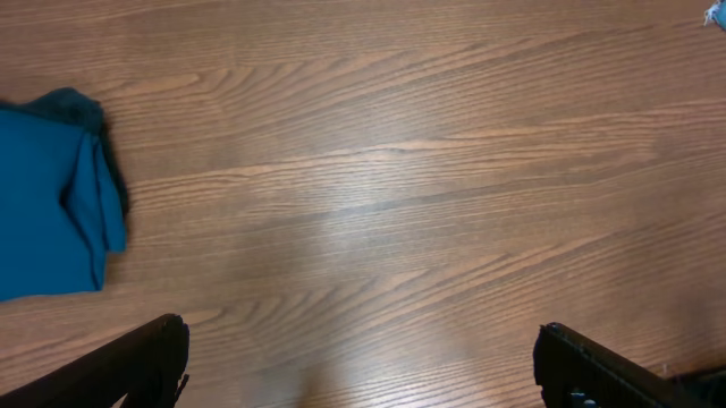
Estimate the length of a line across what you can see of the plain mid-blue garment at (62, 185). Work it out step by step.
Physical size ≈ 16.2 cm
Edge pixels: (62, 124), (62, 292)
Size in pixels = 292 - 124 = 168 px
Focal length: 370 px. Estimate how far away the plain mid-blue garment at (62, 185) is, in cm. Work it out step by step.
Depth = focal length × physical size / size in pixels = 370 × 16.2 / 168 = 35.7 cm
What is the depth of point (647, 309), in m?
0.50
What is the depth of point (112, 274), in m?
0.42
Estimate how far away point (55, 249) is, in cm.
33.6
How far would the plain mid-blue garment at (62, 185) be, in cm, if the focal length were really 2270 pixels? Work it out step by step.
Depth = focal length × physical size / size in pixels = 2270 × 16.2 / 168 = 218.9 cm
